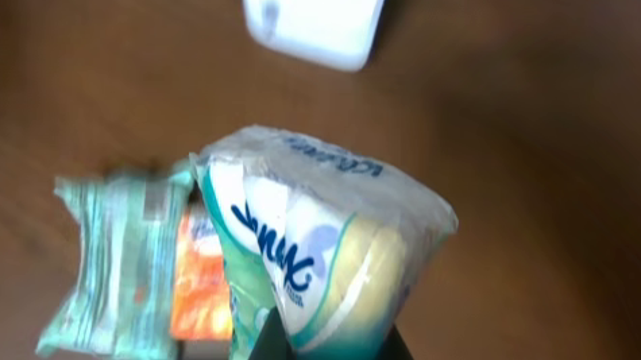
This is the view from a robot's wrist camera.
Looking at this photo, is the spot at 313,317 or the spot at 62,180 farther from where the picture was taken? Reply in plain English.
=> Measured from the camera, the farther of the spot at 313,317 and the spot at 62,180 is the spot at 62,180.
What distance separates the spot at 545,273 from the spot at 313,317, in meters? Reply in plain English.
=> The estimated distance from the spot at 313,317 to the spot at 545,273 is 0.26 m.
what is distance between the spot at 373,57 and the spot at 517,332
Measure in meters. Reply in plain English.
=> The actual distance between the spot at 373,57 and the spot at 517,332 is close to 0.21 m.
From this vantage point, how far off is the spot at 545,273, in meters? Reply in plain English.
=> The spot at 545,273 is at a depth of 0.29 m.
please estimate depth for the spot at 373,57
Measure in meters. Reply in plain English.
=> The estimated depth of the spot at 373,57 from the camera is 0.32 m.
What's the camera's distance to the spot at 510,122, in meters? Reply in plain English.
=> The depth of the spot at 510,122 is 0.31 m.
